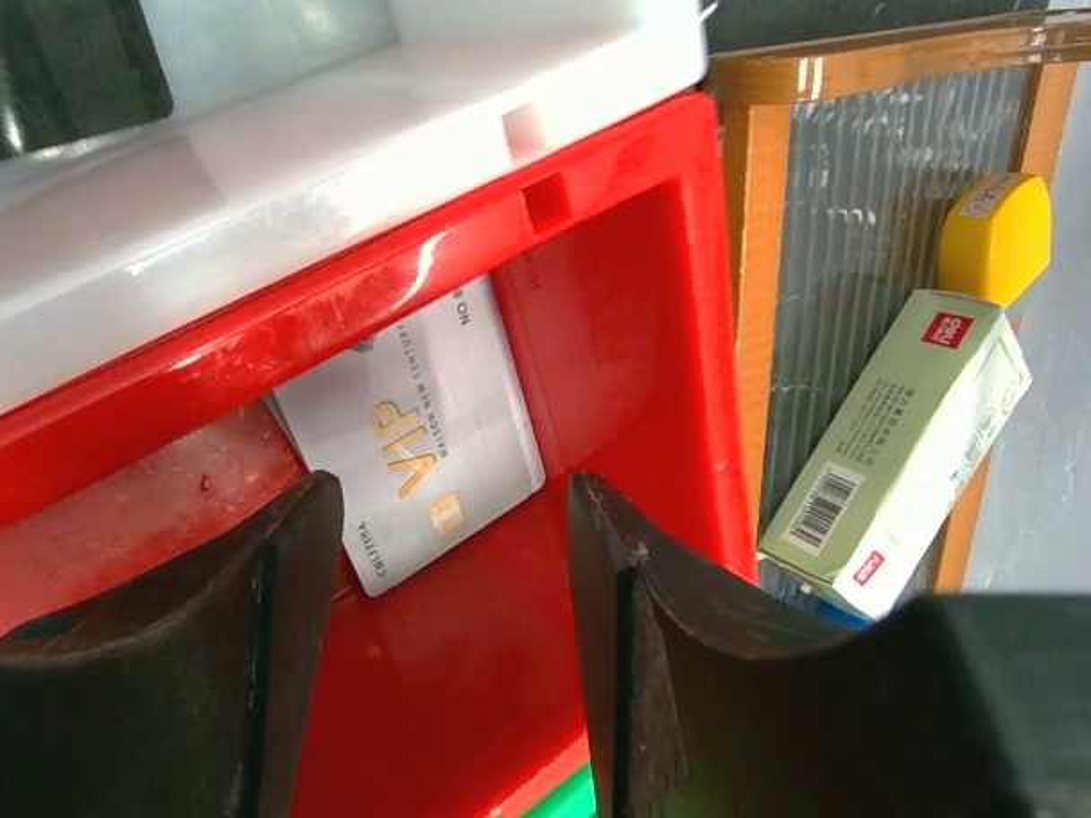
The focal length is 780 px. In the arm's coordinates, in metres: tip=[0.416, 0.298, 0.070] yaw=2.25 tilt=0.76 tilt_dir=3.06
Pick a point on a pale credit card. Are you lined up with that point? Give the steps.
Pale credit card: pixel (406, 418)
Spot straight below the gripper: (357, 421)
Gap right in the image ≈ 0.012 m
Gap up in the image ≈ -0.002 m
Image right, in the arm's axes = (cos(yaw), sin(yaw)) = (cos(2.25), sin(2.25)) = (-0.628, 0.778)
Image up, in the arm's axes = (-sin(yaw), cos(yaw)) = (-0.778, -0.628)
Move = gap right * image right + gap up * image up = 0.012 * (-0.628, 0.778) + (-0.002) * (-0.778, -0.628) = (-0.006, 0.011) m
Goal = tip + move = (0.416, 0.298) + (-0.006, 0.011) = (0.410, 0.309) m
Distance to move = sqrt((-0.006)^2 + 0.011^2) = 0.013 m
Lined up (within 0.02 m)? 0.013 < 0.02, so yes
